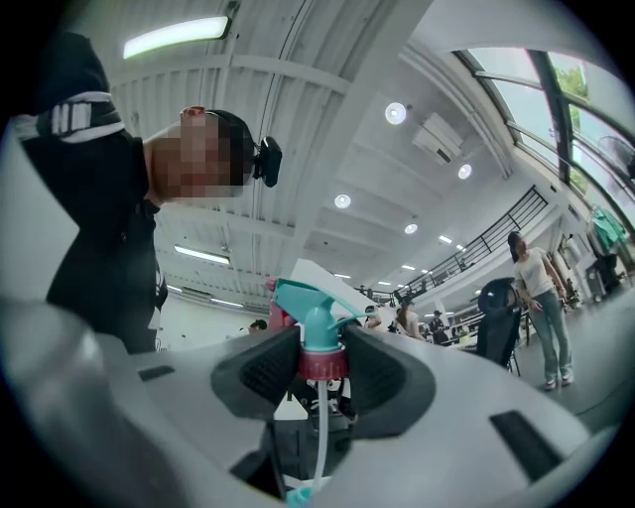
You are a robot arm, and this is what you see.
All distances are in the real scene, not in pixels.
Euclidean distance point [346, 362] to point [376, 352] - 3.8 cm
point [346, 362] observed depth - 9.5 cm
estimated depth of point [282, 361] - 7.9 cm
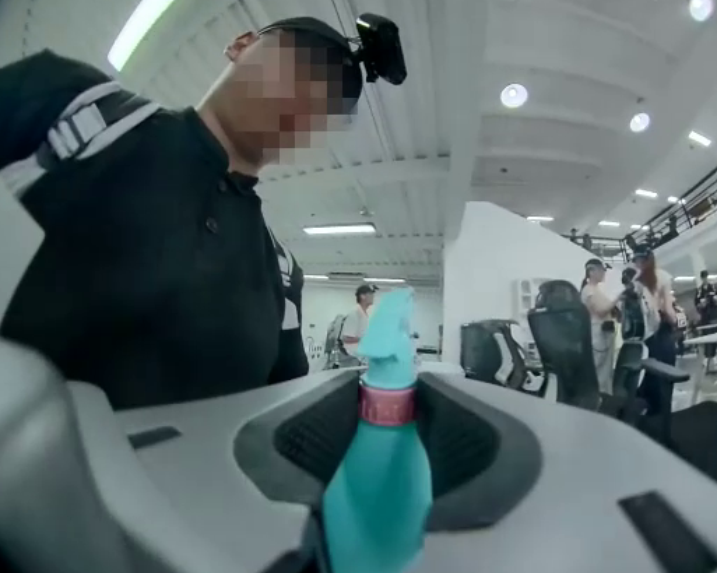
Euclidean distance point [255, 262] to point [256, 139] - 16.5 cm
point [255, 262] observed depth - 28.5 cm
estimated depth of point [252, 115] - 19.5 cm
